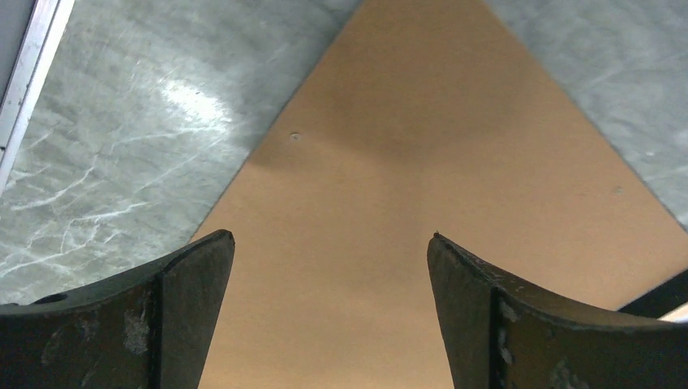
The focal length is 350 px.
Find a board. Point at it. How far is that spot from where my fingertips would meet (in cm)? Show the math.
Where the fingertips would meet: pixel (328, 237), depth ≈ 14.9 cm
Board: pixel (406, 163), depth ≈ 19.1 cm
Forward = object depth − fingertip depth = 19.1 − 14.9 = 4.2 cm
Right of the fingertips ≈ 4.0 cm
Down from the fingertips ≈ -3.6 cm
Distance = √(forward² + right² + down²) = √(4.2² + 4.0² + (-3.6)²) = 6.8 cm
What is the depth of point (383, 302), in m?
0.256
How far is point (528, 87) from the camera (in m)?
0.172
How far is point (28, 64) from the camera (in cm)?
14.9
